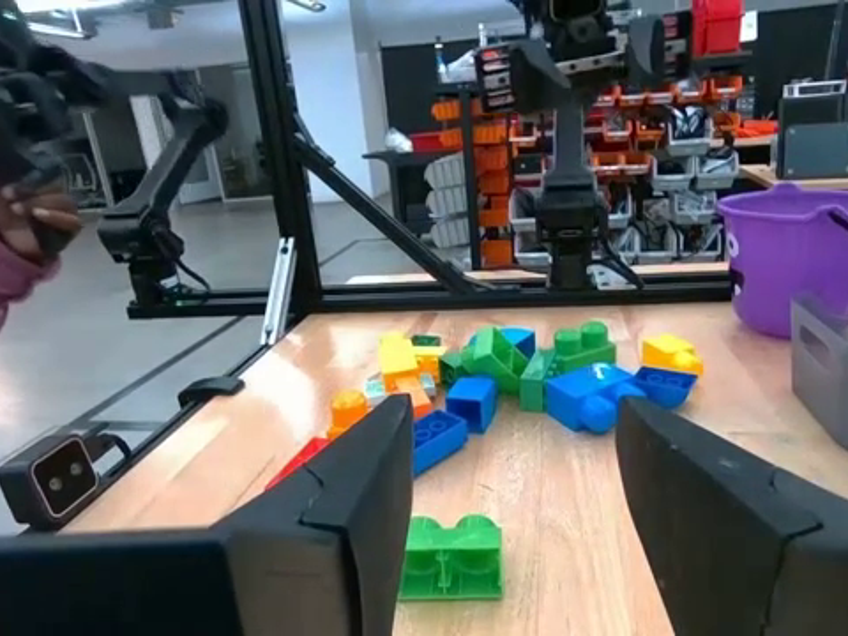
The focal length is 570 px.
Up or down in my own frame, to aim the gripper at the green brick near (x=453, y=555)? Down.
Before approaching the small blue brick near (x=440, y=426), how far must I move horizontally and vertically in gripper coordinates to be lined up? 3.0 centimetres left, then 17.0 centimetres down.
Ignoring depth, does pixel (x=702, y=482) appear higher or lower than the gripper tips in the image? Lower.
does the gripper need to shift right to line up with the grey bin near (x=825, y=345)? Yes.
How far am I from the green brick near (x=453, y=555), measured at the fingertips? About 21.2 centimetres.
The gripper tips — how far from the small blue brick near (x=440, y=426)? About 33.0 centimetres.
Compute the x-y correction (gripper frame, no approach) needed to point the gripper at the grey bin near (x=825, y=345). 24.7 centimetres right, then 10.3 centimetres down.
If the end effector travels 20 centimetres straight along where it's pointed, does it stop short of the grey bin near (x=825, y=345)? Yes.
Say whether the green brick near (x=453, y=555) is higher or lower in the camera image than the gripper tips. Lower.
